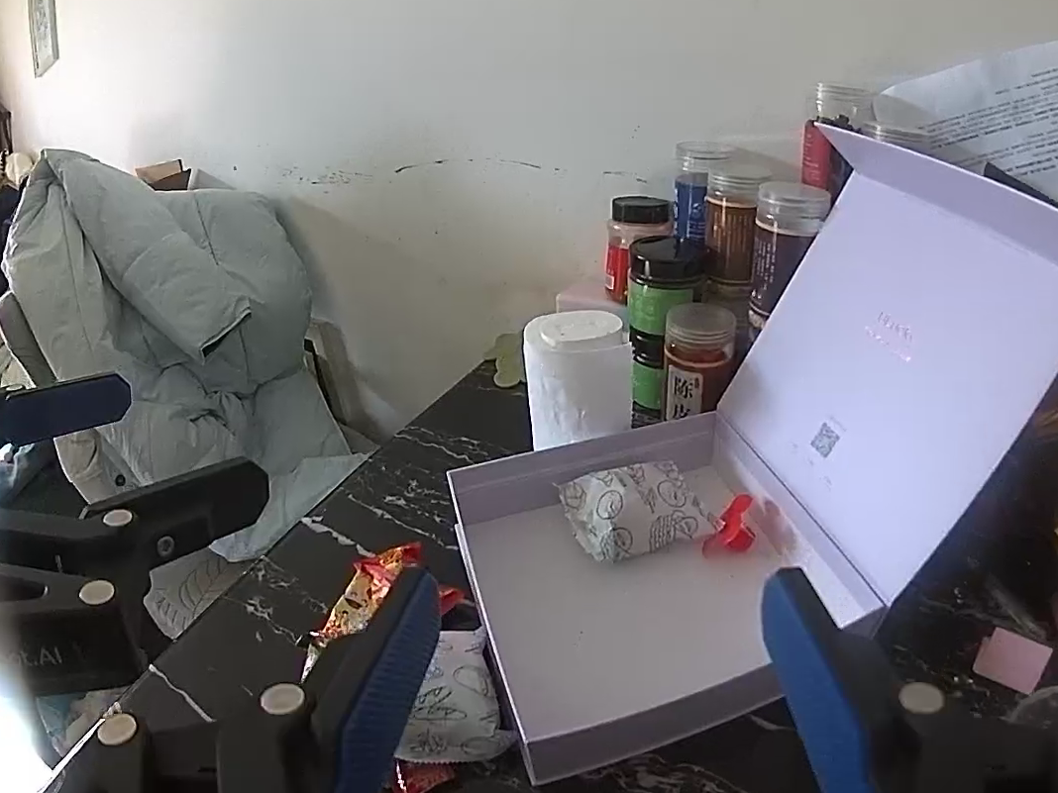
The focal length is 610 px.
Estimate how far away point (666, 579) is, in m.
0.420
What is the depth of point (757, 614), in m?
0.392
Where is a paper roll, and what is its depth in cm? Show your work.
Location: (575, 354)
Opposite edges: (571, 311), (586, 438)
Apparent size = sqrt((586 - 571)^2 + (438 - 311)^2) = 128 px
Actual size: about 10.1 cm
Distance from the camera = focal length * actual size / apparent size = 610 * 10.1 / 128 = 48.1 cm
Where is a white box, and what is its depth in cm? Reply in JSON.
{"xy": [915, 342], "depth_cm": 34.5}
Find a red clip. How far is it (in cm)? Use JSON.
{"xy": [734, 538], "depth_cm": 42.5}
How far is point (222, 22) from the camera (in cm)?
73.9
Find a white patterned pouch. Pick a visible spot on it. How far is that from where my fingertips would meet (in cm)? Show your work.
Where the fingertips would meet: at (604, 584), depth: about 12.9 cm
White patterned pouch: at (624, 511), depth: about 42.1 cm
Forward = object depth - fingertip depth = 42.1 - 12.9 = 29.2 cm
Right of the fingertips: about 1.7 cm
Down from the fingertips: about 2.9 cm
Total distance = sqrt(forward^2 + right^2 + down^2) = sqrt(29.2^2 + 1.7^2 + 2.9^2) = 29.4 cm
